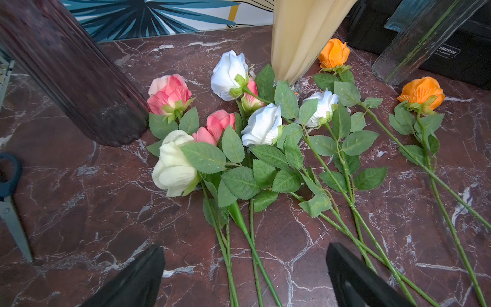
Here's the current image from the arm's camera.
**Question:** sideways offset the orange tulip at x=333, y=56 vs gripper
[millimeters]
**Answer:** right 197 mm

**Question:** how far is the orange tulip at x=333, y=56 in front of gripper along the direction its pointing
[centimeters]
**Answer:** 37.1 cm

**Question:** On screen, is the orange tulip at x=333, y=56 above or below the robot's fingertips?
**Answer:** above

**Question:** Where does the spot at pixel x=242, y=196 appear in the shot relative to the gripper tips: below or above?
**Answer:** above

